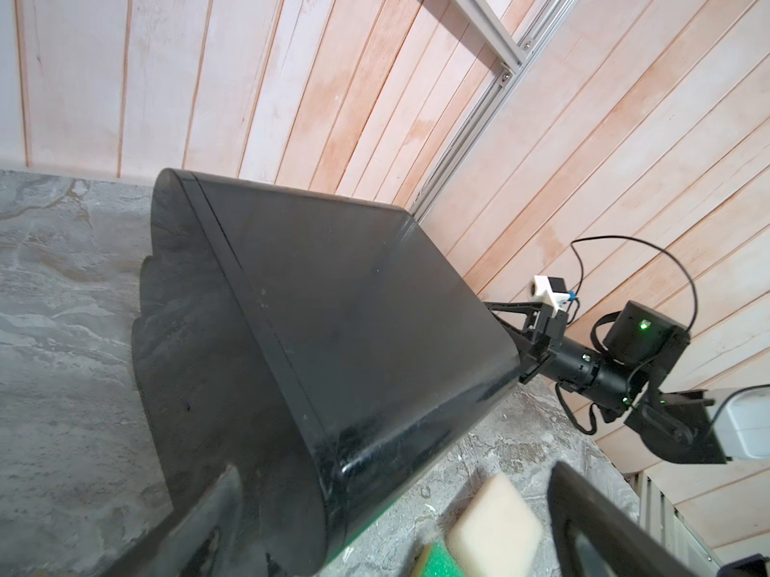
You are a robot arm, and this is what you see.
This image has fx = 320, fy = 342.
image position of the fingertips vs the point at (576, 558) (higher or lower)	higher
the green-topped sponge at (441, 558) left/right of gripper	right
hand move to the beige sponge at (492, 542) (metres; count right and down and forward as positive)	[+0.10, +0.25, +0.12]
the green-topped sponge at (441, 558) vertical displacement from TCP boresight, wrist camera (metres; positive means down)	+0.23
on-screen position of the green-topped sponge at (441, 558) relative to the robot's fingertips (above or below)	below
